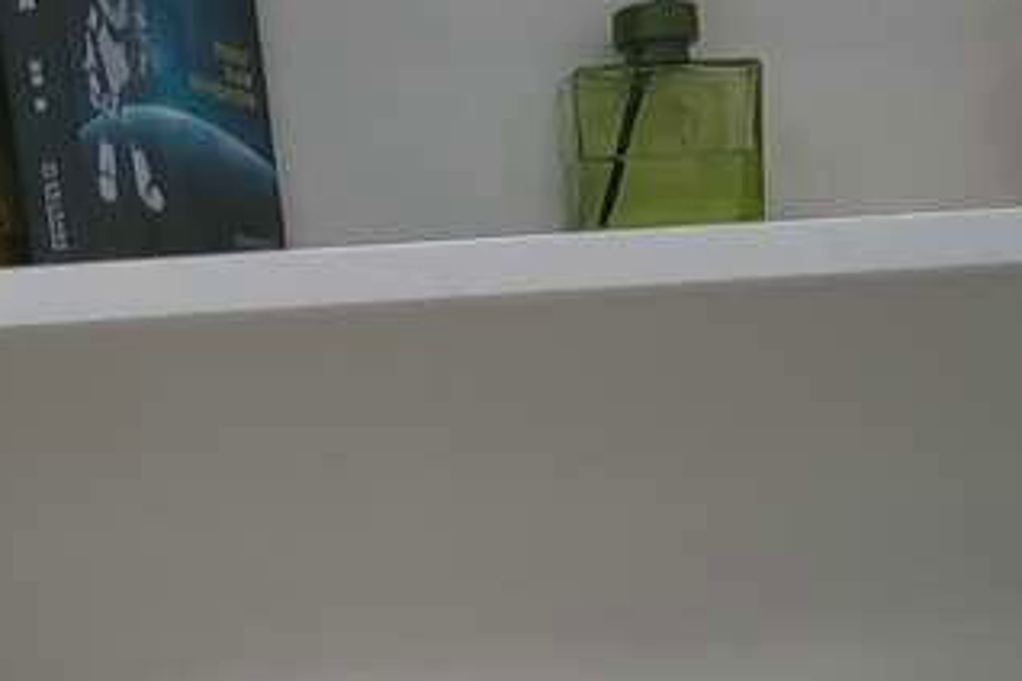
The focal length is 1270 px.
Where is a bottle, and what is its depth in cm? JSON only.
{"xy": [660, 126], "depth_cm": 59.9}
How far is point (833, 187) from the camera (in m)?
0.649
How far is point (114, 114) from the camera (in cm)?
46.5
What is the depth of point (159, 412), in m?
0.641
